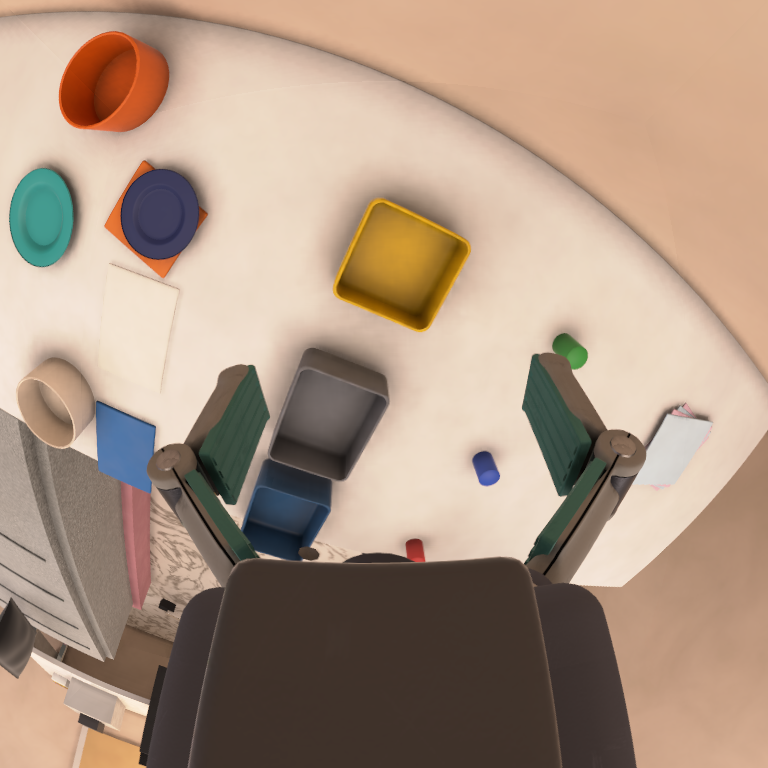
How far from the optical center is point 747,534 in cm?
104.3

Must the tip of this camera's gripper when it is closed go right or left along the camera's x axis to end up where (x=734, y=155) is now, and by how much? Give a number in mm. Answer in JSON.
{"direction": "right", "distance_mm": 147}

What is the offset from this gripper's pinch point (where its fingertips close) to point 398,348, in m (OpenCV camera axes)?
(0.011, -0.035, 0.243)

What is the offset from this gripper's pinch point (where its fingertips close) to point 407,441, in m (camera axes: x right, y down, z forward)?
(0.023, 0.065, 0.301)

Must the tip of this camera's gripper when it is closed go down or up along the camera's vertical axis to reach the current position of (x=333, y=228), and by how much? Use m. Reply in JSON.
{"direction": "up", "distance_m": 0.137}

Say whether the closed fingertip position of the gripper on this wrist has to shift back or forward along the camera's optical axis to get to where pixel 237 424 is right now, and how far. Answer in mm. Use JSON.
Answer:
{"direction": "back", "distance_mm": 21}

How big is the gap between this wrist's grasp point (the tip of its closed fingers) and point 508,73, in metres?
0.190

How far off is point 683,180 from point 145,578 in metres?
2.557

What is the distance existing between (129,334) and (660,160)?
1.569ft

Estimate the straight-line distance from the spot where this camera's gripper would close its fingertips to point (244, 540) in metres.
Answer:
0.078

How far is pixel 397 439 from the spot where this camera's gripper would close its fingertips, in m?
0.306

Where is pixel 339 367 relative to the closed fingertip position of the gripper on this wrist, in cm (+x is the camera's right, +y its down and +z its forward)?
(-4.5, -1.6, 22.1)

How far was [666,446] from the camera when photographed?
0.463 meters

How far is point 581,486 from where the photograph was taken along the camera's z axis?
0.263 ft

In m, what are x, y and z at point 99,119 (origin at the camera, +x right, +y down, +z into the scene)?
(-0.272, -0.253, 0.235)

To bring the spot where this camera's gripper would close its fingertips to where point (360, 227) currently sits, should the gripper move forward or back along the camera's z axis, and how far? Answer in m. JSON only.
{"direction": "forward", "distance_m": 0.146}

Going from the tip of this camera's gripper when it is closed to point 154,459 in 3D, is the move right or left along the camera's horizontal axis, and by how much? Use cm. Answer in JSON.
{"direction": "left", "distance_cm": 6.8}

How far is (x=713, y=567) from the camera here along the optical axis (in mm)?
1139

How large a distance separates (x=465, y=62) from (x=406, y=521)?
20.08 inches

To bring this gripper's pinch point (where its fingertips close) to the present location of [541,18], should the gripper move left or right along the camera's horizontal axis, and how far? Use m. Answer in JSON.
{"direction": "right", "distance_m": 0.059}
